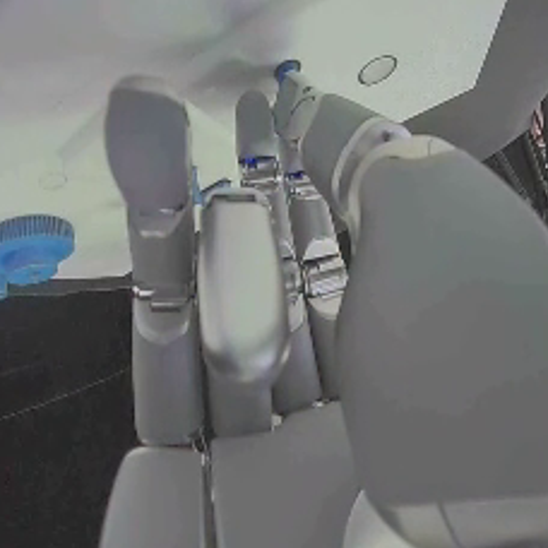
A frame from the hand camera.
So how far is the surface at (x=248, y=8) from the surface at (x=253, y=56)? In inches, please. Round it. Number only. 1
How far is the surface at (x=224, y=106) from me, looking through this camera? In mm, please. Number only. 145
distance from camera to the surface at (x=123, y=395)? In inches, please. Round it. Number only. 32
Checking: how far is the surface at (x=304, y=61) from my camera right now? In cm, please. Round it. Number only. 13
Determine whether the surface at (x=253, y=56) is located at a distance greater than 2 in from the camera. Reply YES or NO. YES.
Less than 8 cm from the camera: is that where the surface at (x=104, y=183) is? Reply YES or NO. NO.
